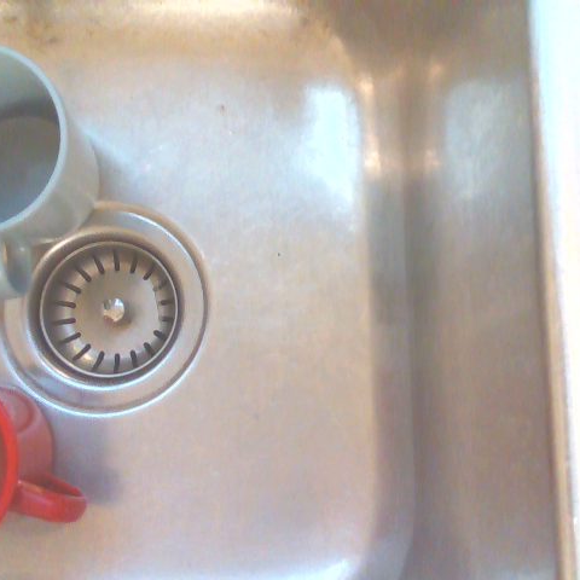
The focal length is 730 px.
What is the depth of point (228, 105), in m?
0.41
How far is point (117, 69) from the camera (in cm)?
41.1
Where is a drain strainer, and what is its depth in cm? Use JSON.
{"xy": [110, 299], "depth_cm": 40.7}
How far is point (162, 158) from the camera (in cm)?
41.0
